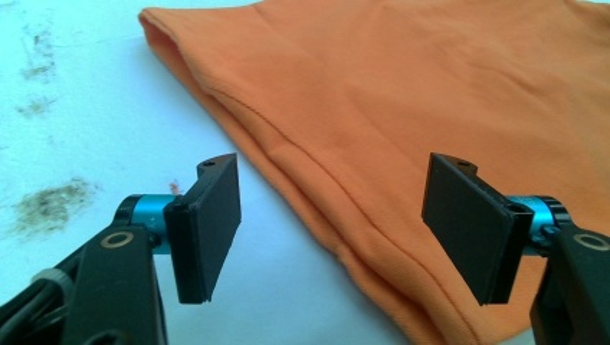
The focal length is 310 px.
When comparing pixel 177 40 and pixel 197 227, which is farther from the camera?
pixel 177 40

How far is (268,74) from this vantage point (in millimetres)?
200

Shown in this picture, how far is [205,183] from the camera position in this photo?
0.085m

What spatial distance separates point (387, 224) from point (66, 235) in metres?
0.147

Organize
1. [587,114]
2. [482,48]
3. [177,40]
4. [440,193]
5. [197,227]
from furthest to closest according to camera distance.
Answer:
[482,48] → [587,114] → [177,40] → [440,193] → [197,227]

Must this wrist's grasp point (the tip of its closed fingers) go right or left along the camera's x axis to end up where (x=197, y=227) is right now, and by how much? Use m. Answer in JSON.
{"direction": "left", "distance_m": 0.035}

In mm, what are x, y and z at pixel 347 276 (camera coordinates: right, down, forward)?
(19, 48, 143)

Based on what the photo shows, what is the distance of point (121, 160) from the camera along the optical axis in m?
0.168

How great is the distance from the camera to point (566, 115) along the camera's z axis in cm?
20.9

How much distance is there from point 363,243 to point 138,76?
0.183 m

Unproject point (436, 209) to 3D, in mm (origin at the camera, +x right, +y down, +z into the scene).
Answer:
(43, 12, 102)

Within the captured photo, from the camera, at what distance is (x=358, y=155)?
173 mm

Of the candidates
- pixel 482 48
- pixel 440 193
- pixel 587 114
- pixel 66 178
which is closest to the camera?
pixel 440 193

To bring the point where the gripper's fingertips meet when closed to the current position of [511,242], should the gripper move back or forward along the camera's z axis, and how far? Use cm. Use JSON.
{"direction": "back", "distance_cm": 4.1}

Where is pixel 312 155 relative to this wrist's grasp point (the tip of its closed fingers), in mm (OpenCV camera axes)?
(-6, -11, 55)

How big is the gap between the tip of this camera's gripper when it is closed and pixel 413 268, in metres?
0.053

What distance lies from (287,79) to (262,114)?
0.119 feet

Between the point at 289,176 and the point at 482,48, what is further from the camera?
the point at 482,48

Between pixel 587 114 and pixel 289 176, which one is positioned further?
pixel 587 114

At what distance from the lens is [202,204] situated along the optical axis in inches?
2.96

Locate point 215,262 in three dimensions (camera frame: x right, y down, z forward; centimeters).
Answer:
(-2.4, 2.4, 8.3)

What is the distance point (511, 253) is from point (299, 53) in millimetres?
190

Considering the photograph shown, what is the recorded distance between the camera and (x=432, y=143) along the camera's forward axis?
0.606 ft

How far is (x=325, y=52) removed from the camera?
0.767 ft

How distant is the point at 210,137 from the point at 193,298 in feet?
0.403

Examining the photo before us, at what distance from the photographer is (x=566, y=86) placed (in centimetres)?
22.5

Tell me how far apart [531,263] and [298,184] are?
11.6cm
